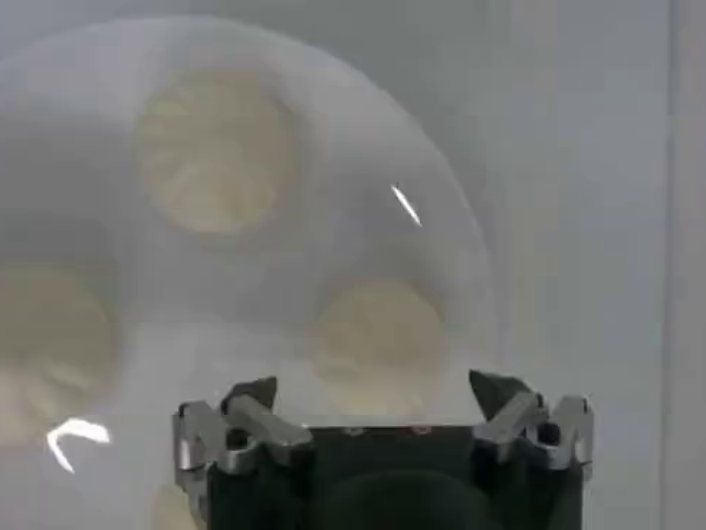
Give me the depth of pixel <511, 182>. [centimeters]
31.0

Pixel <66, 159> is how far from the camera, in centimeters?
22.4

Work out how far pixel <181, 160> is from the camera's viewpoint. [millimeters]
241

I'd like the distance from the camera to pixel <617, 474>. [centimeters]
32.9

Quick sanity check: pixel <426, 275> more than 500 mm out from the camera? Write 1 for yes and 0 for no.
0

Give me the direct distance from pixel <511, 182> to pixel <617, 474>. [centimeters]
22.1

